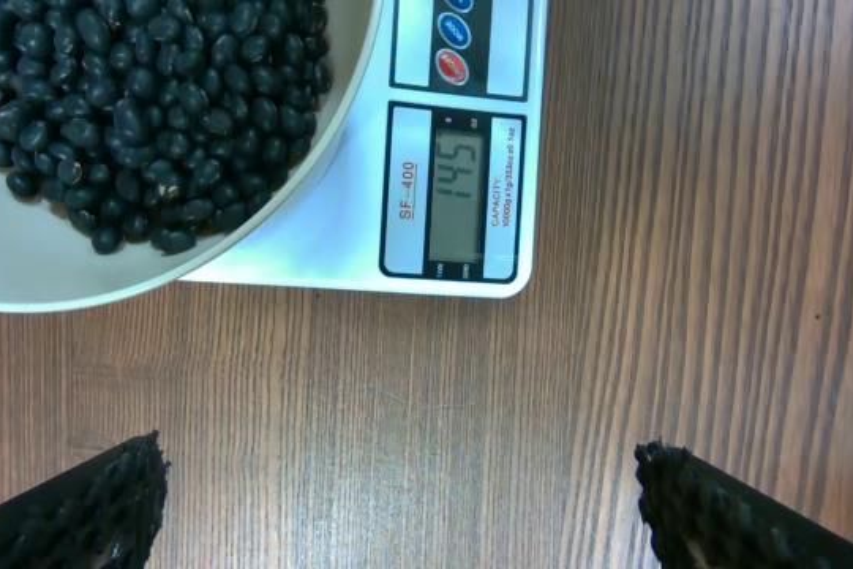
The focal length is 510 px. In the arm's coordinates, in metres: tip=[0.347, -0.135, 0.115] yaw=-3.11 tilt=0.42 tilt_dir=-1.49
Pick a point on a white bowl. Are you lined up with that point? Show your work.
White bowl: pixel (0, 258)
Spot straight below the gripper: (417, 355)
Offset right in the image ≈ -0.120 m
Offset up in the image ≈ 0.038 m
Image right, in the arm's axes = (cos(yaw), sin(yaw)) = (cos(-3.11), sin(-3.11)) = (-1.000, -0.032)
Image up, in the arm's axes = (-sin(yaw), cos(yaw)) = (0.032, -1.000)
Move = offset right × image right + offset up × image up = -0.120 × (-1.000, -0.032) + 0.038 × (0.032, -1.000) = (0.121, -0.034) m
New position = tip + move = (0.347, -0.135) + (0.121, -0.034) = (0.468, -0.169) m
Distance to move = √(0.121² + (-0.034)²) = 0.126 m
Lined up (within 0.02 m)? 0.126 ≥ 0.02, so no
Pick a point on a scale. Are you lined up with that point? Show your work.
Scale: pixel (411, 223)
Spot straight below the gripper: (417, 355)
Offset right in the image ≈ -0.003 m
Offset up in the image ≈ 0.054 m
Image right, in the arm's axes = (cos(yaw), sin(yaw)) = (cos(-3.11), sin(-3.11)) = (-1.000, -0.032)
Image up, in the arm's axes = (-sin(yaw), cos(yaw)) = (0.032, -1.000)
Move = offset right × image right + offset up × image up = -0.003 × (-1.000, -0.032) + 0.054 × (0.032, -1.000) = (0.005, -0.054) m
New position = tip + move = (0.347, -0.135) + (0.005, -0.054) = (0.352, -0.189) m
Distance to move = √(0.005² + (-0.054)²) = 0.054 m
Lined up (within 0.02 m)? 0.054 ≥ 0.02, so no
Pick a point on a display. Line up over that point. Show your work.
Display: pixel (454, 239)
Spot straight below the gripper: (417, 355)
Offset right in the image ≈ 0.014 m
Offset up in the image ≈ 0.049 m
Image right, in the arm's axes = (cos(yaw), sin(yaw)) = (cos(-3.11), sin(-3.11)) = (-1.000, -0.032)
Image up, in the arm's axes = (-sin(yaw), cos(yaw)) = (0.032, -1.000)
Move = offset right × image right + offset up × image up = 0.014 × (-1.000, -0.032) + 0.049 × (0.032, -1.000) = (-0.012, -0.049) m
New position = tip + move = (0.347, -0.135) + (-0.012, -0.049) = (0.335, -0.184) m
Distance to move = √((-0.012)² + (-0.049)²) = 0.050 m
Lined up before the move (within 0.02 m)? 0.050 ≥ 0.02, so no
